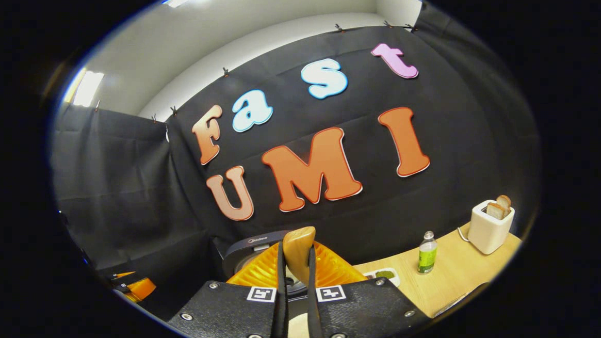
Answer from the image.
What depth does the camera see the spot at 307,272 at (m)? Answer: approximately 0.110 metres
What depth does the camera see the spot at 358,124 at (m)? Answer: approximately 0.607 metres
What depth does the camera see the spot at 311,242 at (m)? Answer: approximately 0.120 metres
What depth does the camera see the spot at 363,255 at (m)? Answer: approximately 0.625 metres
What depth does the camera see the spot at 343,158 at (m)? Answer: approximately 0.627 metres
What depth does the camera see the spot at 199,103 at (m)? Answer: approximately 0.829 metres
